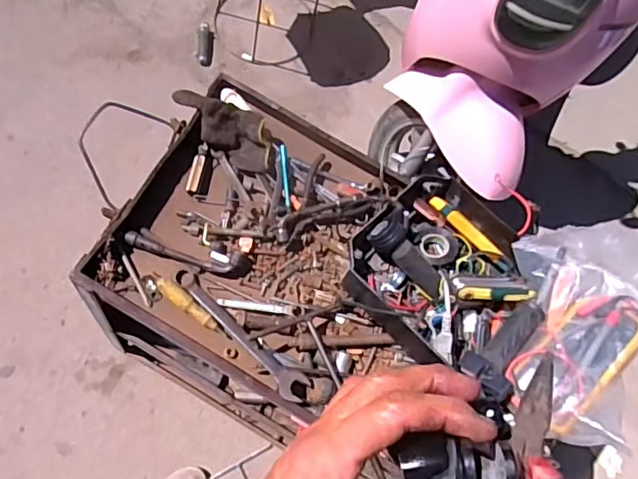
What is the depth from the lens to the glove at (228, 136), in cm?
82.9
